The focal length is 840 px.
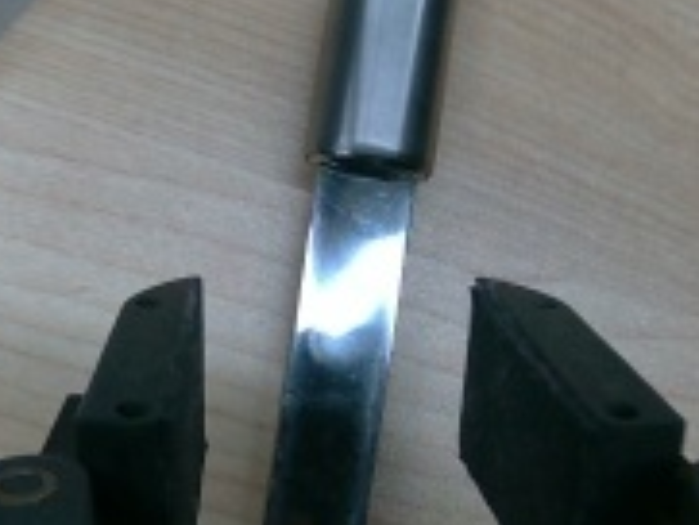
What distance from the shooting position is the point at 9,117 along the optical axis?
14.6cm

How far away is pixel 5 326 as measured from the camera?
142 millimetres

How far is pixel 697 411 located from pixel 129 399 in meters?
0.115

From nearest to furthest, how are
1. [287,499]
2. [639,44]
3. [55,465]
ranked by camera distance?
[55,465], [287,499], [639,44]

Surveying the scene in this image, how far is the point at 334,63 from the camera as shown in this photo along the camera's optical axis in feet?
0.461

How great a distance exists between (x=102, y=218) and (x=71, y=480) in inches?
3.36

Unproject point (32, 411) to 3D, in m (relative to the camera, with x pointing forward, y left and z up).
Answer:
(0.141, 0.055, -0.026)

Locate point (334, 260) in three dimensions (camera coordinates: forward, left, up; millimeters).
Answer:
(142, 3, 0)

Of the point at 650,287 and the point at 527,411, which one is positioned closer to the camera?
the point at 527,411

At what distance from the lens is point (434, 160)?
0.470 ft

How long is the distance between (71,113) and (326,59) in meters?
0.047

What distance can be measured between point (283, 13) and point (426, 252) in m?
0.051

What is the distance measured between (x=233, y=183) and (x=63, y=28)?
4.2cm

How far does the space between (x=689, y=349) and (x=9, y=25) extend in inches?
5.32

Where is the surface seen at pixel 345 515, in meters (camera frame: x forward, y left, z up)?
(0.138, 0.001, -0.042)

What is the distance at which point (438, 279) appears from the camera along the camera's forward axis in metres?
0.152

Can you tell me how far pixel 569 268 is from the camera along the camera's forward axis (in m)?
0.155

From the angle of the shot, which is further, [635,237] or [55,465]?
[635,237]

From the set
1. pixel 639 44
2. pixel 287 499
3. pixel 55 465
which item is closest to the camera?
pixel 55 465

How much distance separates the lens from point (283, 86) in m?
0.152

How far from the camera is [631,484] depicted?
0.075 m

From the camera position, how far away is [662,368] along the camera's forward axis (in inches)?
6.08
